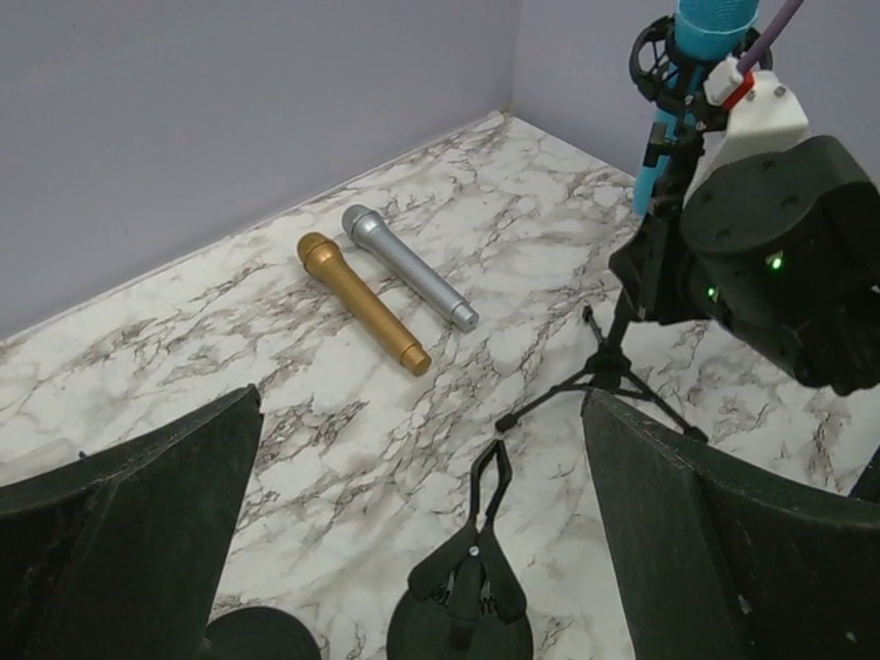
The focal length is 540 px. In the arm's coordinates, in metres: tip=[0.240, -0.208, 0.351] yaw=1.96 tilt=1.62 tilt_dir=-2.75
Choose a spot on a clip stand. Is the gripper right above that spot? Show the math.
Clip stand: at (462, 605)
Going straight down, the gripper lands at: (426, 559)
Gap right in the picture ≈ 0.016 m
Gap up in the picture ≈ -0.017 m
Picture right, in the arm's axes = (cos(yaw), sin(yaw)) = (cos(1.96), sin(1.96)) = (-0.379, 0.925)
Picture up, in the arm's axes = (-sin(yaw), cos(yaw)) = (-0.925, -0.379)
Move = gap right × picture right + gap up × picture up = 0.016 × (-0.379, 0.925) + (-0.017) × (-0.925, -0.379) = (0.010, 0.021) m
New position = tip + move = (0.240, -0.208) + (0.010, 0.021) = (0.250, -0.187) m
Distance to move = √(0.010² + 0.021²) = 0.023 m
Lined up (within 0.02 m)? 0.023 ≥ 0.02, so no
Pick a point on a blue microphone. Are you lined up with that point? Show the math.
Blue microphone: at (710, 26)
Going straight down, the gripper lands at: (426, 559)
Gap right in the picture ≈ 0.176 m
Gap up in the picture ≈ 0.284 m
Picture right, in the arm's axes = (cos(yaw), sin(yaw)) = (cos(1.96), sin(1.96)) = (-0.379, 0.925)
Picture up, in the arm's axes = (-sin(yaw), cos(yaw)) = (-0.925, -0.379)
Move = gap right × picture right + gap up × picture up = 0.176 × (-0.379, 0.925) + 0.284 × (-0.925, -0.379) = (-0.329, 0.055) m
New position = tip + move = (0.240, -0.208) + (-0.329, 0.055) = (-0.089, -0.153) m
Distance to move = √((-0.329)² + 0.055²) = 0.334 m
Lined up (within 0.02 m)? 0.334 ≥ 0.02, so no
